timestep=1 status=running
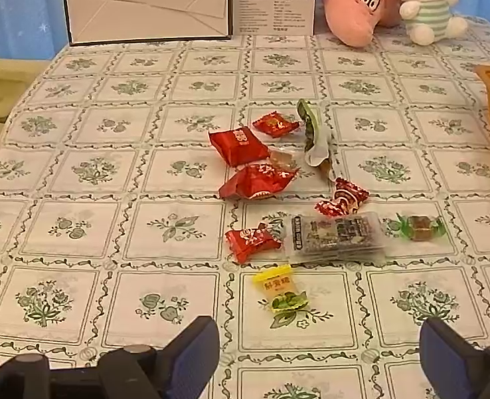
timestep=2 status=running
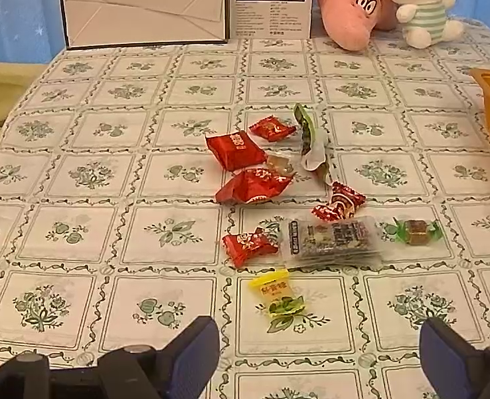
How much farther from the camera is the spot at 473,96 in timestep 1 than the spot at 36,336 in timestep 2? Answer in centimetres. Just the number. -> 26.4
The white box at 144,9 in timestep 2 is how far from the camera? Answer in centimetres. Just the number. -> 72.4
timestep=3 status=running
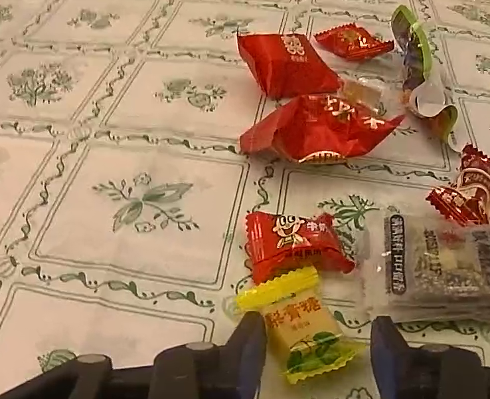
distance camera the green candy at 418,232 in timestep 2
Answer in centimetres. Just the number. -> 40.4
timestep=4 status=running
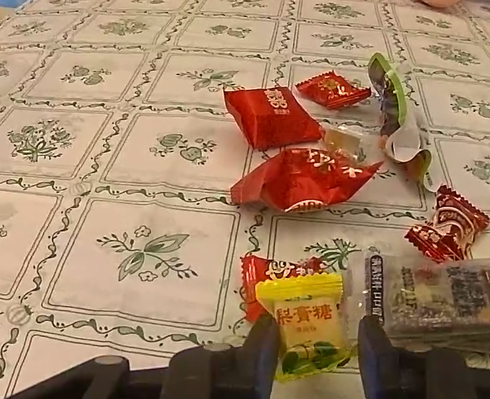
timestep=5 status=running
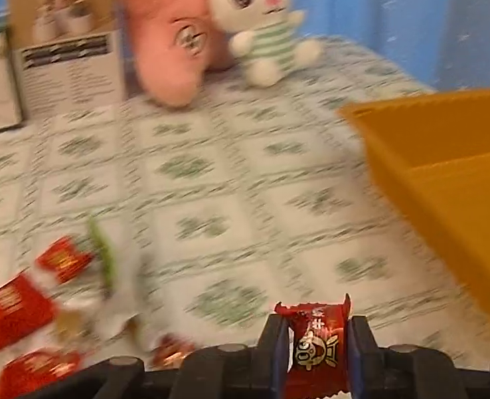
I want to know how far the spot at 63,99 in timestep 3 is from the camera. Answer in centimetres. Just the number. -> 27.1
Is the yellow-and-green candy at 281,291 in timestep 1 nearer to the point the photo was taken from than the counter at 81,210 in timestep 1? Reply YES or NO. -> YES.
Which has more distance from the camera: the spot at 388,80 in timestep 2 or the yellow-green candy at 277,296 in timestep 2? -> spot at 388,80 in timestep 2
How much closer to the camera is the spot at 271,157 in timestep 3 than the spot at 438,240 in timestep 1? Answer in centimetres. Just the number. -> 17.0
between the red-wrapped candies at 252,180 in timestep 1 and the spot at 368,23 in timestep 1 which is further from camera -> spot at 368,23 in timestep 1
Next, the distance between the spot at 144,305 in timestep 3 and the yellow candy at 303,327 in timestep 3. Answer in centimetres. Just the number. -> 6.1
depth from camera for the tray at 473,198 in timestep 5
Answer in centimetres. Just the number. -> 40.8
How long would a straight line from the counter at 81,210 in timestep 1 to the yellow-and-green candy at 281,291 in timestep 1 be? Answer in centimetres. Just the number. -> 21.1
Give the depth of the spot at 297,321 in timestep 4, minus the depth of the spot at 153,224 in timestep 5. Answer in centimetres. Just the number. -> -24.5
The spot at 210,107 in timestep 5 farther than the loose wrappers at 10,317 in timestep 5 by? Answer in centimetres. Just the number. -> 27.9
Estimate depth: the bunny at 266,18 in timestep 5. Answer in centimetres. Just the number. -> 57.4
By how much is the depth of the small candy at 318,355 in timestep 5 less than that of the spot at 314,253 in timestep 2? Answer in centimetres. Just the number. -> 24.9
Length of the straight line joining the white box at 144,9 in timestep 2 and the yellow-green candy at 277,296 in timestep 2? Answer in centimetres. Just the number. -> 54.4
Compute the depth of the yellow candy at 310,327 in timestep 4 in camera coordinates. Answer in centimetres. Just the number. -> 15.0
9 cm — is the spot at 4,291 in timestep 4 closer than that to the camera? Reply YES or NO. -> NO.
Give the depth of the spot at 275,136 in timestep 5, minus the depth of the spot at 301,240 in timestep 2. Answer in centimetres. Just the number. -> 11.3
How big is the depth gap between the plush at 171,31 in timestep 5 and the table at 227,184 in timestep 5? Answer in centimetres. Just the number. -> 14.1
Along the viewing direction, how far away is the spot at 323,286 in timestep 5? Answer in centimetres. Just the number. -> 33.3
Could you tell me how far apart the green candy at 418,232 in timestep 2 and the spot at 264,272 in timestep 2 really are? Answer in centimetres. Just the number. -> 13.6
